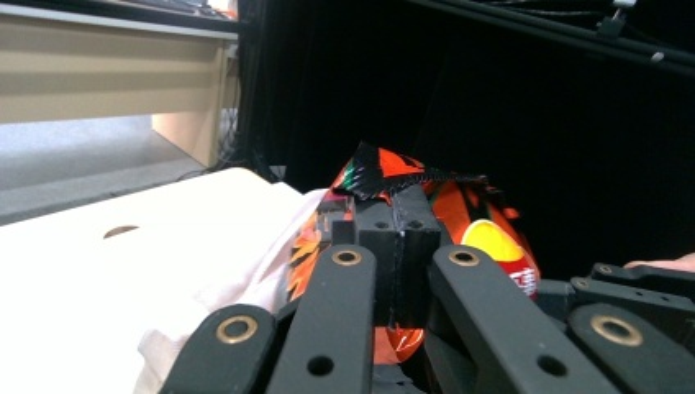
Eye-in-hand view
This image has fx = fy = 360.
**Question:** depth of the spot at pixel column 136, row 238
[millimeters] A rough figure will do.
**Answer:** Depth: 399 millimetres.

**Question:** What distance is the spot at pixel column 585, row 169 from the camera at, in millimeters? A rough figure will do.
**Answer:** Maybe 957 millimetres.

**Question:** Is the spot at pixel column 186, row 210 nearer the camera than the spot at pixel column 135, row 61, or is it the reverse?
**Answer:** Should be the spot at pixel column 186, row 210.

